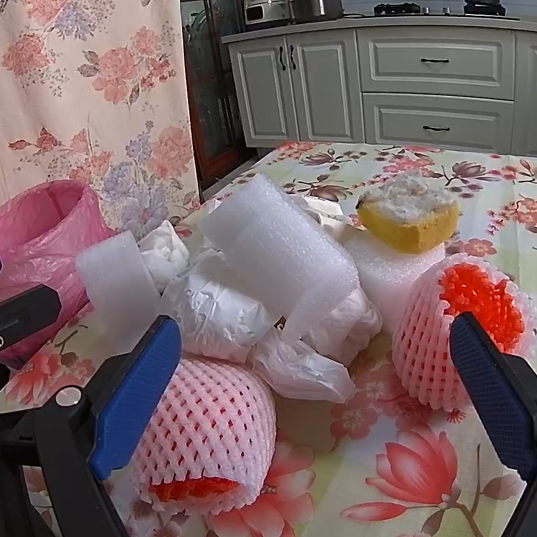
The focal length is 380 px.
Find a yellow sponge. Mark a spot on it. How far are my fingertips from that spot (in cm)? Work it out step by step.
Where the fingertips would meet: pixel (319, 324), depth ≈ 12.9 cm
Yellow sponge: pixel (413, 216), depth ≈ 24.5 cm
Forward = object depth - fingertip depth = 24.5 - 12.9 = 11.6 cm
Right of the fingertips ≈ 6.3 cm
Down from the fingertips ≈ -4.0 cm
Total distance = sqrt(forward^2 + right^2 + down^2) = sqrt(11.6^2 + 6.3^2 + (-4.0)^2) = 13.8 cm
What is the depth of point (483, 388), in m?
0.088
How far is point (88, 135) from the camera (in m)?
0.584
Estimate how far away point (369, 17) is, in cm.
156.8
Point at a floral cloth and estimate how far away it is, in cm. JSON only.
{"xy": [393, 498], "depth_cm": 15.6}
